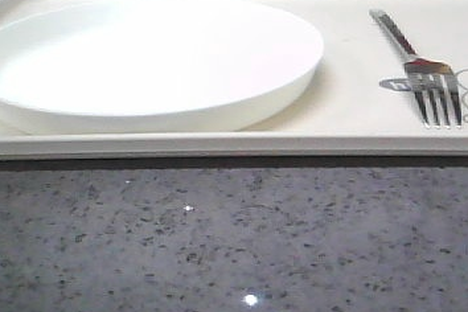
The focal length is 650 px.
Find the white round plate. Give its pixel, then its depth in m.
(27, 70), 0.362 m
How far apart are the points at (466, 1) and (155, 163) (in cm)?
32.1
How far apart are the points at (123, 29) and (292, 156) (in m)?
0.19
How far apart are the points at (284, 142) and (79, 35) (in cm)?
19.7
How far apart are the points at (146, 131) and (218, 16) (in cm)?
17.5
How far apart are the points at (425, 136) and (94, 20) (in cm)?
23.9
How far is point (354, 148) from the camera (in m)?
0.27
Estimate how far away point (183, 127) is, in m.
0.27
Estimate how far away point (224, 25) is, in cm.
42.3
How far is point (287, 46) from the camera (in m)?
0.39
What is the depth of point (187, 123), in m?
0.27
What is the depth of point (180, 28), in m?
0.43
